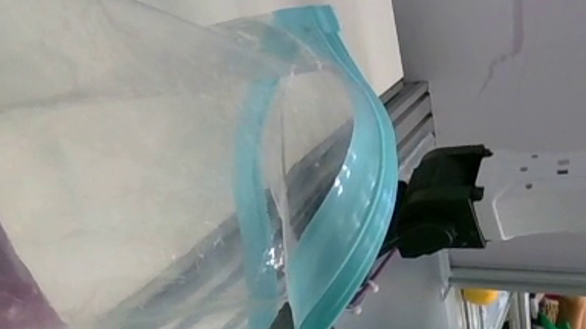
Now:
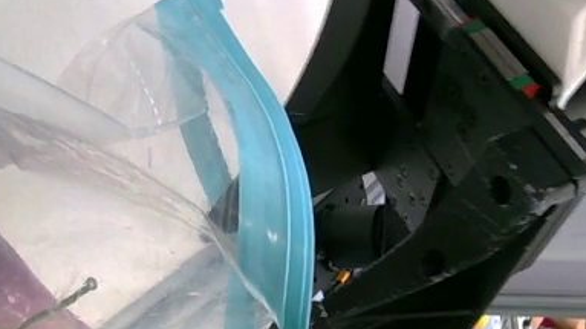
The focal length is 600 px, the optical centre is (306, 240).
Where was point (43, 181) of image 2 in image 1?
[57, 157]
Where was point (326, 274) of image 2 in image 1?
hidden
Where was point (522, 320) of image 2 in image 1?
[527, 293]
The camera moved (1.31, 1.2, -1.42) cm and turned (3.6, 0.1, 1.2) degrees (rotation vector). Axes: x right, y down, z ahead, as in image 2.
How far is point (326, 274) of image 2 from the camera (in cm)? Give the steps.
Match in image 1: hidden, so can't triangulate
Depth ~ 58.7 cm
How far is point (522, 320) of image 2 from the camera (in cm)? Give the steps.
Match in image 1: (527, 293)
Lens distortion: small
With the camera's turn undone = (527, 293) rotated by (-3.6, -0.1, -1.2) degrees = (529, 327)
Parallax in x = 529 - 522 = 7 px, too small to triangulate
Depth ~ 136.1 cm
